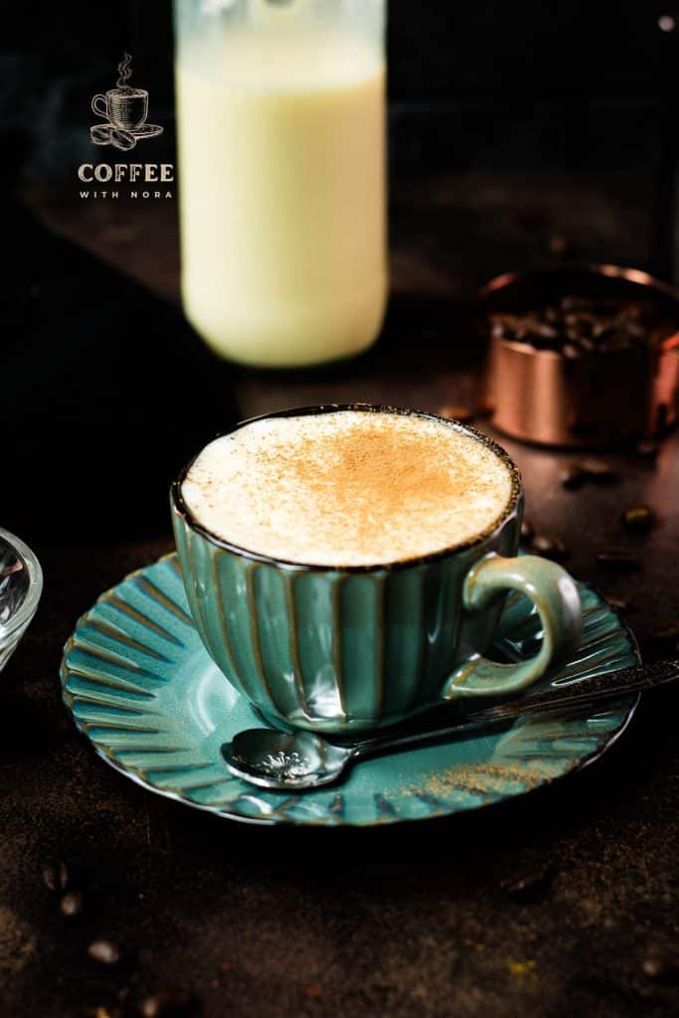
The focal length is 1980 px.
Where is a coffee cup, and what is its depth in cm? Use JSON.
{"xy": [357, 599], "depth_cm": 50.2}
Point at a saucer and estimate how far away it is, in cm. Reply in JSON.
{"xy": [200, 710], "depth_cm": 54.8}
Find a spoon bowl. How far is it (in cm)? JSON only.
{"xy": [285, 759], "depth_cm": 52.2}
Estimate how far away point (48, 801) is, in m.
0.539
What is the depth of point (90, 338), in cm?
71.7
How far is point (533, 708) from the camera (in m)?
0.533
